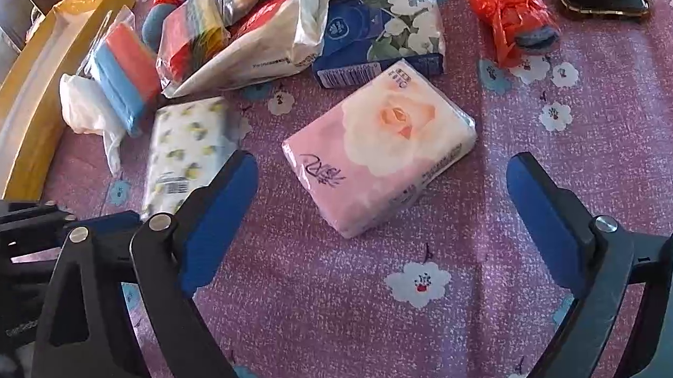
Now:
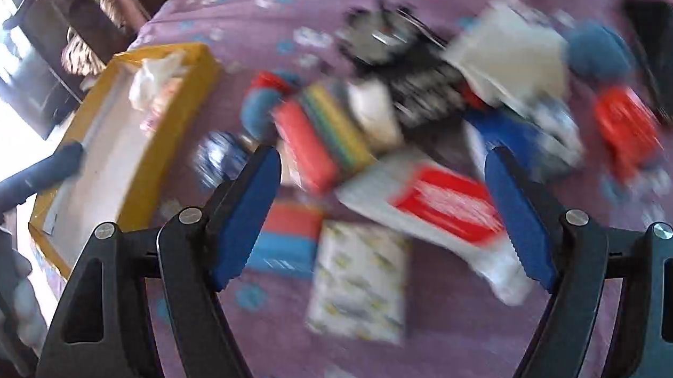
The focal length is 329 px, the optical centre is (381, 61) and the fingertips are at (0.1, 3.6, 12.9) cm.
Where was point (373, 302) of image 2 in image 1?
[188, 170]
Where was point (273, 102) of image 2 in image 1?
[167, 13]
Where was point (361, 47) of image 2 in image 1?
out of view
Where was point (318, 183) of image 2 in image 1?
[172, 61]
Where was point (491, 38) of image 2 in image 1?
out of view
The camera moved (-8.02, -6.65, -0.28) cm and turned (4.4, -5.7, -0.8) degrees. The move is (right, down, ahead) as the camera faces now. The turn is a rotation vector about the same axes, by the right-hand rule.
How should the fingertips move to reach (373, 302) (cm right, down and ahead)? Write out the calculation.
Same point in image 1: (188, 170)
Lens distortion: too large to triangulate
Estimated depth ~ 14.8 cm
Right of the camera ~ -0.5 cm
Down from the camera ~ 13.5 cm
Offset = (right, down, depth) - fingertips = (-0.5, 13.5, 14.8) - (0.1, 3.6, 12.9) = (-0.6, 9.9, 1.9) cm
Between the fingers? no
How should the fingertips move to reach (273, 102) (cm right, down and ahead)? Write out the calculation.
Same point in image 1: (167, 13)
Lens distortion: too large to triangulate
Estimated depth ~ 27.1 cm
Right of the camera ~ -9.4 cm
Down from the camera ~ 3.6 cm
Offset = (right, down, depth) - fingertips = (-9.4, 3.6, 27.1) - (0.1, 3.6, 12.9) = (-9.5, 0.0, 14.2) cm
Between the fingers? no
